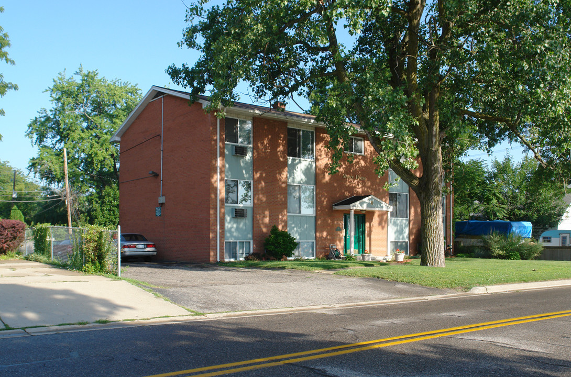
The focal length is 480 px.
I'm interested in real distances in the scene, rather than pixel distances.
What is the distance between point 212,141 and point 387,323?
48.5 ft

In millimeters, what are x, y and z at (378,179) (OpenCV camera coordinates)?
(5363, -529, 27938)

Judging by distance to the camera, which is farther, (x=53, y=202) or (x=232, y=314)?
(x=53, y=202)

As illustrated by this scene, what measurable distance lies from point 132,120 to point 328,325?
898 inches

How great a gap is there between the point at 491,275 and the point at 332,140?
22.9ft

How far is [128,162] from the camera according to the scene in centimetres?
2833

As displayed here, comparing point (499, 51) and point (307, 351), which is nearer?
point (307, 351)

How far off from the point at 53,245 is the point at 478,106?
17.2 metres

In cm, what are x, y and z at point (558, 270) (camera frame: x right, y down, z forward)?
(1034, 312, 1833)

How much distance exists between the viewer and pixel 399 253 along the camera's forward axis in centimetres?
2405

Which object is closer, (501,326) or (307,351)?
(307,351)

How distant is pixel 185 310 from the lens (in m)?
9.95

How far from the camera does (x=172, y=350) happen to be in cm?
648

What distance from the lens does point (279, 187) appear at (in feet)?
78.5

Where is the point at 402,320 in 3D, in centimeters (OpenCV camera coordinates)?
(213, 241, 887)

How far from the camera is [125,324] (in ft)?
28.4

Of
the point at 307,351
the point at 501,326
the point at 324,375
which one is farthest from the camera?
the point at 501,326

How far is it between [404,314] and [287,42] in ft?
36.2

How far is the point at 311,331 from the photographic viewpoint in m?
7.88

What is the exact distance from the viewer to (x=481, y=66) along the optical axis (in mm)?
16766

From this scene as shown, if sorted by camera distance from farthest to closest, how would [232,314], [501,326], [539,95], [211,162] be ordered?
[211,162]
[539,95]
[232,314]
[501,326]

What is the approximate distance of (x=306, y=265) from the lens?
61.2 feet

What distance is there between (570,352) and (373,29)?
1524 cm
